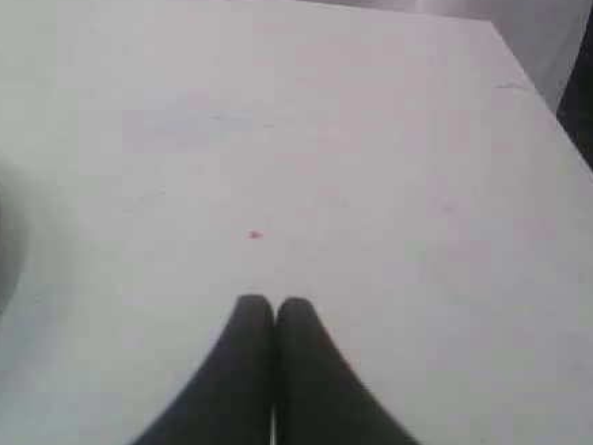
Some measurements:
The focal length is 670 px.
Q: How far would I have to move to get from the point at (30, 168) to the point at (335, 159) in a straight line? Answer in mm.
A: 203
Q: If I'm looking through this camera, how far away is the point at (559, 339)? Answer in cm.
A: 36.1
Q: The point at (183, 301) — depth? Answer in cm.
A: 34.8
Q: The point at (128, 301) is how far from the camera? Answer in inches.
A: 13.5
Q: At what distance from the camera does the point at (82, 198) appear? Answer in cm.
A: 40.2
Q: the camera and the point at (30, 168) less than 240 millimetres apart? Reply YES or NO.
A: NO
